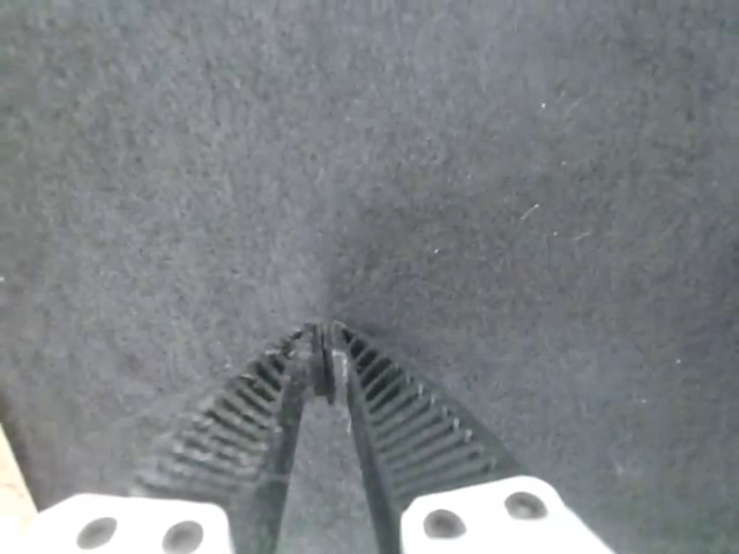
What's the depth to the spot at <357, 217>, in centimetres? Digits only.
12.1
what is distance between the spot at <202, 322> and the spot at <385, 402>
(Unit: centimetres) Digits only.
5.4
What's the distance to the spot at <171, 276> from the camera position, in centimetres? Digits only.
12.6
